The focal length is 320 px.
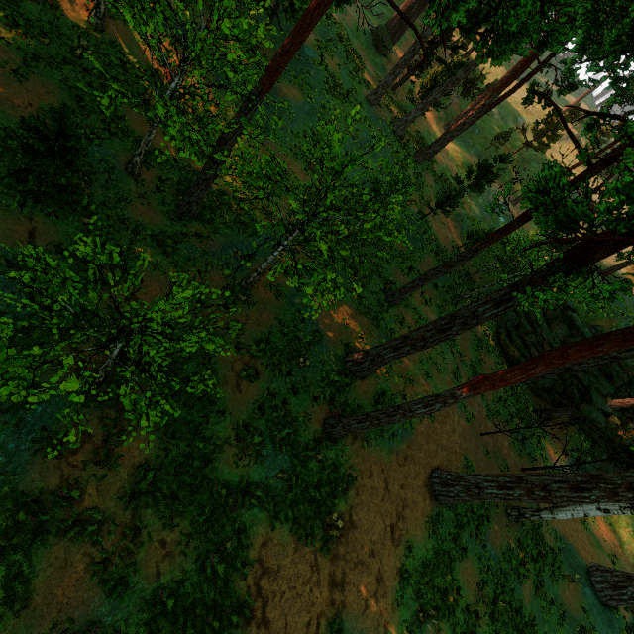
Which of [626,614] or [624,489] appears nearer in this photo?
[624,489]

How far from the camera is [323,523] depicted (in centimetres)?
1122

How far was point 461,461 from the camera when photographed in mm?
17141

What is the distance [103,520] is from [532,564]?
71.8ft

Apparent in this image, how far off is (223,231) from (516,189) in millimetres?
45236

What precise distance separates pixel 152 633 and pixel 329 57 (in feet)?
110

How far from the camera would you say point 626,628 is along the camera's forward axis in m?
19.2

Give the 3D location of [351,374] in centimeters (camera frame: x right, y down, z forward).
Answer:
(159, 269, 1473)

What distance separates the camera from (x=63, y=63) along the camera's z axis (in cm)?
1247

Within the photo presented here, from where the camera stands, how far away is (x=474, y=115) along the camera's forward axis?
25.8 meters

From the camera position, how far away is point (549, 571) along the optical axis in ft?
62.4

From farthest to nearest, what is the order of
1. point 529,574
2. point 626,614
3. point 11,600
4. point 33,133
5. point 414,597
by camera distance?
point 626,614 → point 529,574 → point 414,597 → point 33,133 → point 11,600

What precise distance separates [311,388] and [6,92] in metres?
14.8

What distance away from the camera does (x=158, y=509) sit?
336 inches

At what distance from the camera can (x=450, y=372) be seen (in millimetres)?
19547

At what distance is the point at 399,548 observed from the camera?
12695 mm

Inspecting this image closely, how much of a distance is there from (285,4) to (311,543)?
114 feet

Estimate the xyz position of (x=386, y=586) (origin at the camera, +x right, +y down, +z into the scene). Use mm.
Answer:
(2578, 9966, 11703)

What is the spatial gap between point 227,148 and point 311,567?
584 inches

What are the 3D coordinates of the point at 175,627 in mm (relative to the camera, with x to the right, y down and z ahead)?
(-3526, 7757, 7918)

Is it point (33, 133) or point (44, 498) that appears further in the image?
point (33, 133)

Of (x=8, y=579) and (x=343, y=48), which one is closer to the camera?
(x=8, y=579)

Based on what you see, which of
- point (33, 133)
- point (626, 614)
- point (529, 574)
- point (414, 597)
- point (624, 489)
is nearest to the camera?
point (33, 133)
